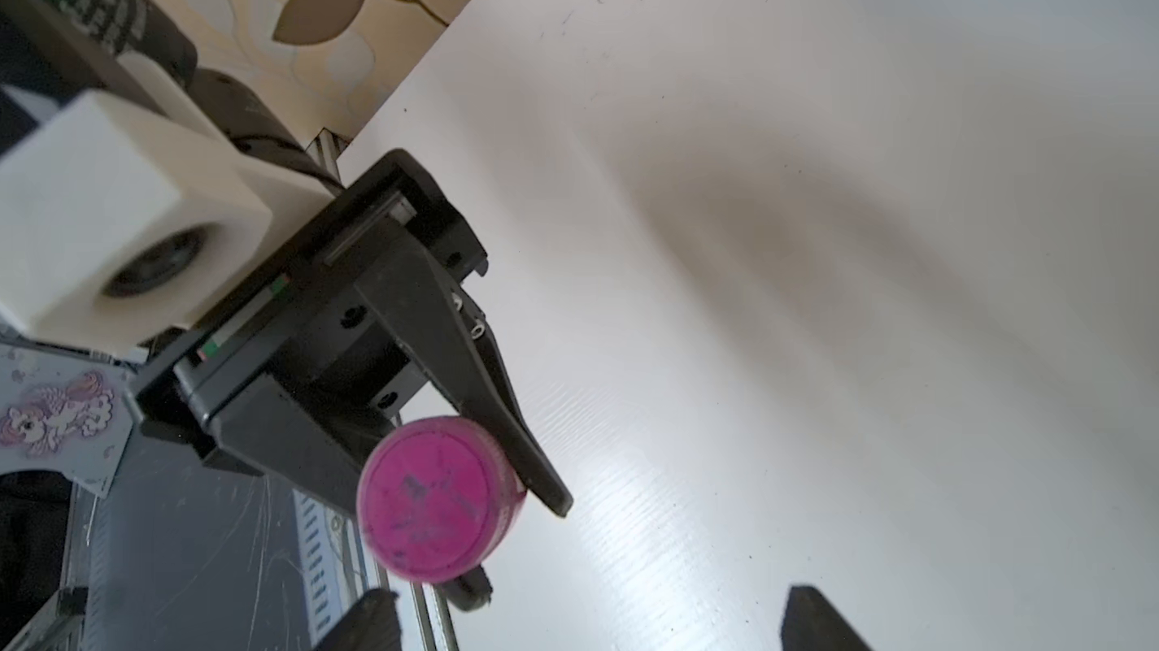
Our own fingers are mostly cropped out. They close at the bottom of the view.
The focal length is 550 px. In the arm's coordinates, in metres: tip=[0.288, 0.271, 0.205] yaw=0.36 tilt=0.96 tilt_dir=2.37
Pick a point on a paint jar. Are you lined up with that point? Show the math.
Paint jar: pixel (438, 500)
Where the gripper would land if lowered straight down: (801, 578)
Error right in the image ≈ -0.052 m
Error up in the image ≈ 0.022 m
Image right, in the arm's axes = (cos(yaw), sin(yaw)) = (cos(0.36), sin(0.36)) = (0.936, 0.352)
Image up, in the arm's axes = (-sin(yaw), cos(yaw)) = (-0.352, 0.936)
Move = error right · image right + error up · image up = -0.052 · (0.936, 0.352) + 0.022 · (-0.352, 0.936) = (-0.056, 0.002) m
Goal = tip + move = (0.288, 0.271) + (-0.056, 0.002) = (0.232, 0.273) m
Distance to move = √((-0.056)² + 0.002²) = 0.056 m
Lined up (within 0.02 m)? 0.056 ≥ 0.02, so no
